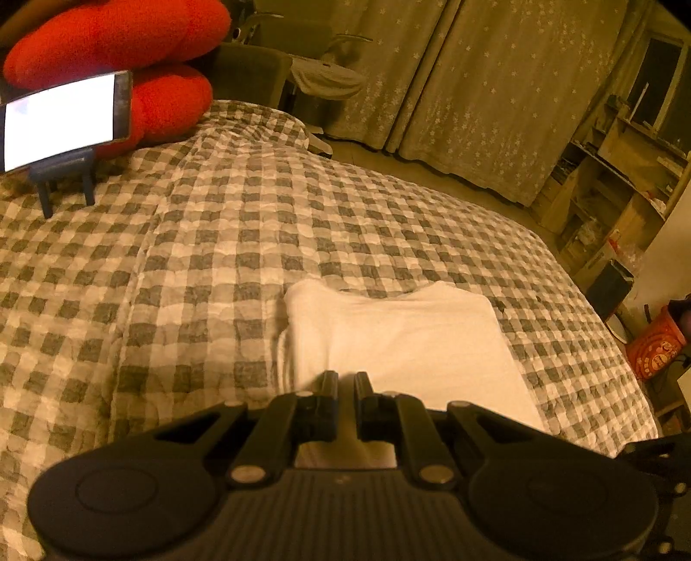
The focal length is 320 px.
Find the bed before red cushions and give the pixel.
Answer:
[120,39]

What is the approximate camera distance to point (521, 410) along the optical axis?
7.51 inches

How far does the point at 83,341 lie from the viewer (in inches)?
6.29

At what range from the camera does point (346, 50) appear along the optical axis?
136.1cm

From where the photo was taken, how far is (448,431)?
0.281 ft

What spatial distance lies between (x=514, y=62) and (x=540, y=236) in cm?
117.4

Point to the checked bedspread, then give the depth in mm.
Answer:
(216,258), 225 mm

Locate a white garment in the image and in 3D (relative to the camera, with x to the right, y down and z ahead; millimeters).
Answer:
(401, 341), at (37, 23, 196)

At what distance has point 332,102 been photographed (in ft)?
5.139

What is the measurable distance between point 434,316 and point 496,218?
0.374 m

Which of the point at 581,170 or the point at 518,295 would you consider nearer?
the point at 518,295

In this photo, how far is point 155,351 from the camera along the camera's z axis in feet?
0.538

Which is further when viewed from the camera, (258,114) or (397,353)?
(258,114)

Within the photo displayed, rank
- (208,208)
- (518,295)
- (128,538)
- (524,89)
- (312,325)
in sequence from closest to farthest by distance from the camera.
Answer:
1. (128,538)
2. (312,325)
3. (208,208)
4. (518,295)
5. (524,89)

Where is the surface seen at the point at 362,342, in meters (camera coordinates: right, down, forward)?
(0.012, 0.022, 0.184)

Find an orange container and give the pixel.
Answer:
(656, 349)

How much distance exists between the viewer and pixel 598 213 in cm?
164.6

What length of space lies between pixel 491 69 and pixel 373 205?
5.952 feet

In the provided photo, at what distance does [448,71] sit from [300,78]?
0.962m

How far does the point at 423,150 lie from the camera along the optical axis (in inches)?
70.29

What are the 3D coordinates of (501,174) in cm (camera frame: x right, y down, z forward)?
(107.7, -87.8, 186.2)

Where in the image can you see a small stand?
[63,166]
